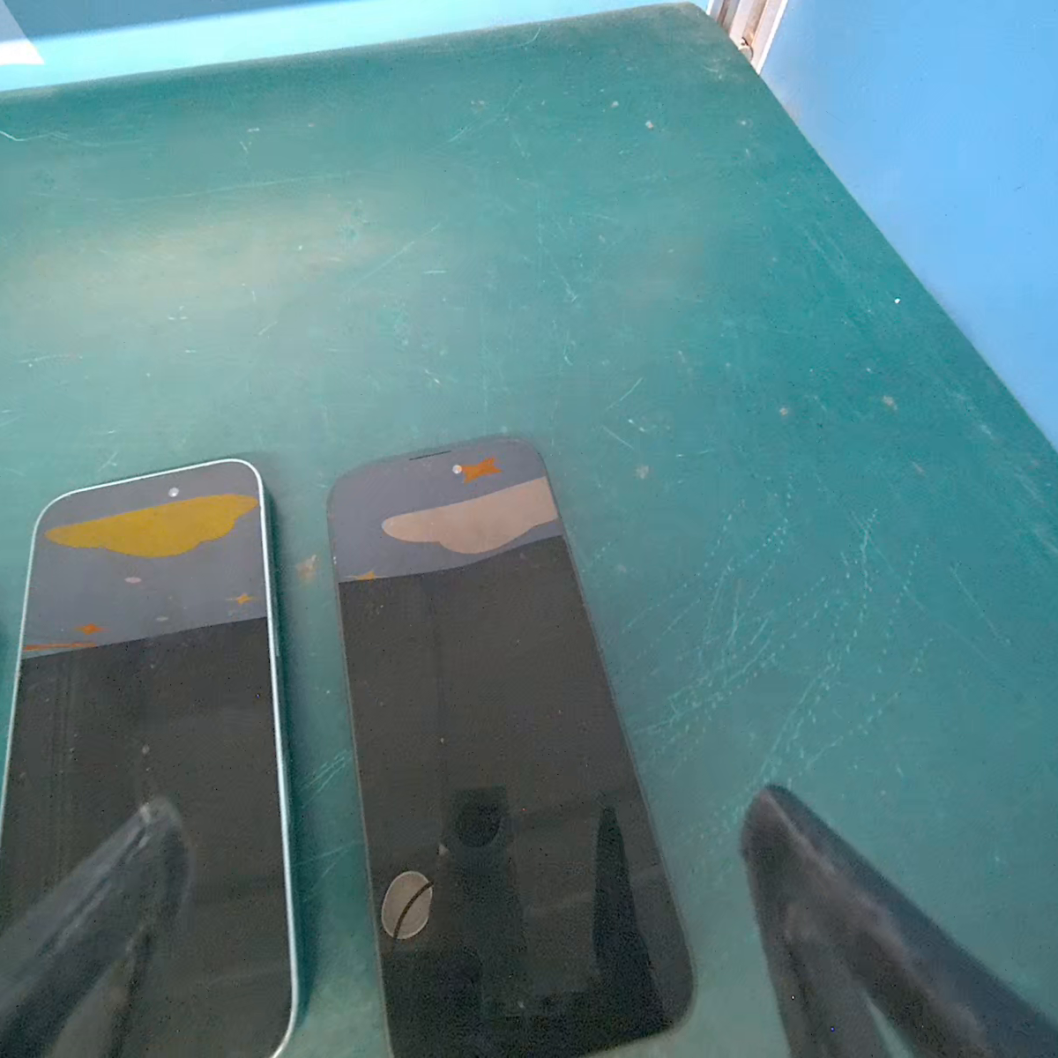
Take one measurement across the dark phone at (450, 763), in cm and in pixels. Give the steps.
True span ≈ 7.1 cm
Edges: (358, 782), (620, 729)
Apparent span = √((620 - 358)² + (782 - 729)²) = 267 px
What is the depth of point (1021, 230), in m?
0.23
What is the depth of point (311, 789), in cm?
15.7
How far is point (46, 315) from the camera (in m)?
0.24
